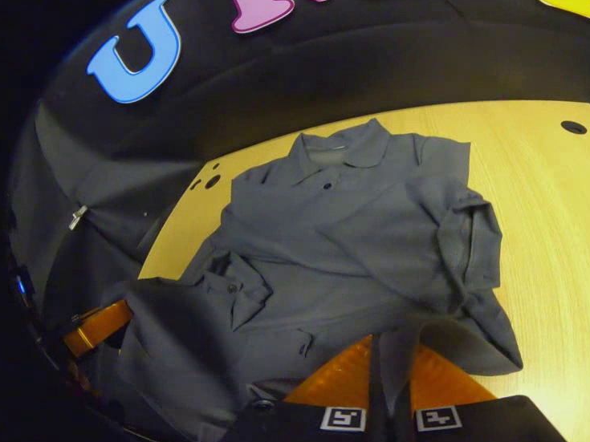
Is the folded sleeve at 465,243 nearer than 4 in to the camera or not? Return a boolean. false
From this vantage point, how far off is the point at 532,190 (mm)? 223 mm
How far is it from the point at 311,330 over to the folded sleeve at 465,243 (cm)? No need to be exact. 19 cm
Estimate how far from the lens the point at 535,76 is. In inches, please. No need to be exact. 10 in
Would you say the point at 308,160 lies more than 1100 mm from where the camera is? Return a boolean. false
